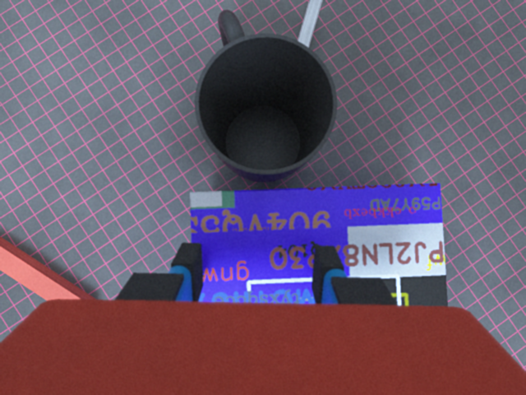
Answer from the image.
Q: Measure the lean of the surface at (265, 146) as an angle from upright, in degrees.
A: 90 degrees
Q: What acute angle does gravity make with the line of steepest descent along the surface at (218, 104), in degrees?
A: 2 degrees
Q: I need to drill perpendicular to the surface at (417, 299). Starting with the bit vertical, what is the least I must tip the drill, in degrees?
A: 0 degrees
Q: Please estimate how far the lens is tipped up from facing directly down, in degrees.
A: 3 degrees
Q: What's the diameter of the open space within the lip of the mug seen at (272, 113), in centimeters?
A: 7 cm
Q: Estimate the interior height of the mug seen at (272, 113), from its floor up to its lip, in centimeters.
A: 9 cm
